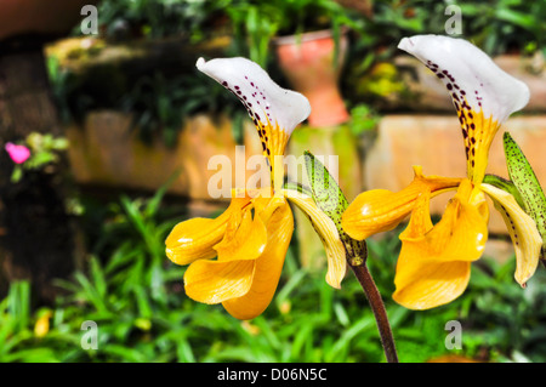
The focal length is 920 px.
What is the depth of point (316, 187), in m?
0.368
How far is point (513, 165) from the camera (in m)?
0.358
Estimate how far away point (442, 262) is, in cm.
34.3
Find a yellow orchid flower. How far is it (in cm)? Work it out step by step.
Location: (468, 205)
Opposite edges: (430, 307), (476, 47)
Size in pixels = sqrt((476 - 430)**2 + (307 - 47)**2) = 264 px
Real size ~ 10.0 cm
Depth = focal length * real size / size in pixels = 920 * 10.0 / 264 = 34.8 cm
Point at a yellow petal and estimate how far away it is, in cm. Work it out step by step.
Location: (441, 250)
Opposite edges: (408, 307), (475, 189)
Size in pixels = sqrt((475 - 408)**2 + (307 - 189)**2) = 136 px
Real size ~ 5.0 cm
Depth = focal length * real size / size in pixels = 920 * 5.0 / 136 = 33.8 cm
